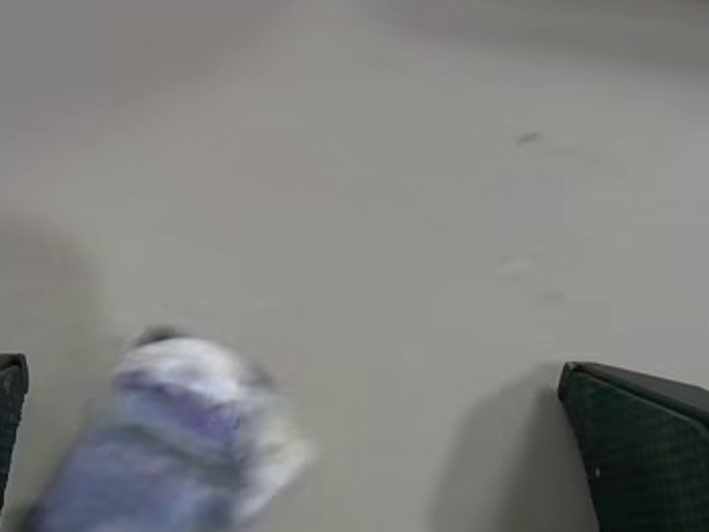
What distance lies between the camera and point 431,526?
0.323ft

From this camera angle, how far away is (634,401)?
0.092 meters

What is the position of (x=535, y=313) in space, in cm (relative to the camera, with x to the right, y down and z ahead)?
(2.4, 0.7, 11.2)

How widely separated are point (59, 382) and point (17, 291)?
0.015 meters

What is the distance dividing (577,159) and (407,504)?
5.5cm

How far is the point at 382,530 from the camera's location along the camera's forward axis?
0.320 feet

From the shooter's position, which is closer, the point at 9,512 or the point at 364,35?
the point at 9,512

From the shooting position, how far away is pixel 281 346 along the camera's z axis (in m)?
0.105

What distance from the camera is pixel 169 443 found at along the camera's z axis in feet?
0.289

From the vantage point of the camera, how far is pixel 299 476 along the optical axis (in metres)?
0.099

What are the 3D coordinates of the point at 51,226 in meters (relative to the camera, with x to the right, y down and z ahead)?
(-0.042, -0.006, 0.109)

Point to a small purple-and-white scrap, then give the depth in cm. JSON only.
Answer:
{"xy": [143, 500], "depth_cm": 8.4}

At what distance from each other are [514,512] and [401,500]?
0.014m

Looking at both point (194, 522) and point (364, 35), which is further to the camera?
point (364, 35)

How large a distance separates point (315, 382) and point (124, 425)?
0.087ft

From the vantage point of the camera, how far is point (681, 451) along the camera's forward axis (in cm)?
8.0

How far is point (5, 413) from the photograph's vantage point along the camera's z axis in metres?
0.086
